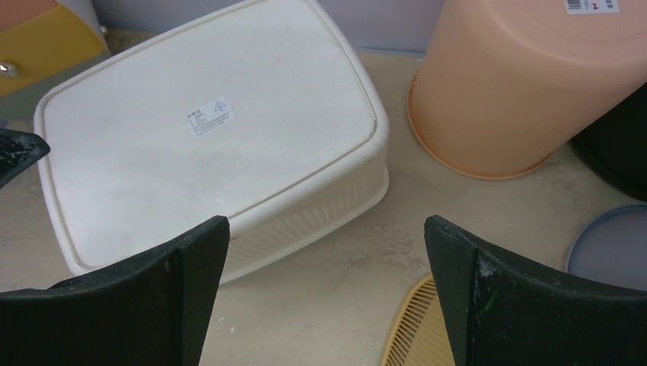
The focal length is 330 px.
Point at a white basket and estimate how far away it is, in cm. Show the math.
Position in the image: (257, 66)
Opposite edges: (52, 221), (369, 81)
Apparent size = √((369 − 52)² + (221 − 81)²) = 347 px
Actual size ≈ 33.3 cm
Distance = focal length × actual size ÷ apparent size = 330 × 33.3 ÷ 347 = 31.7 cm
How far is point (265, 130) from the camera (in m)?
0.322
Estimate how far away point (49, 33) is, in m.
0.427
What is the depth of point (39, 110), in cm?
34.3
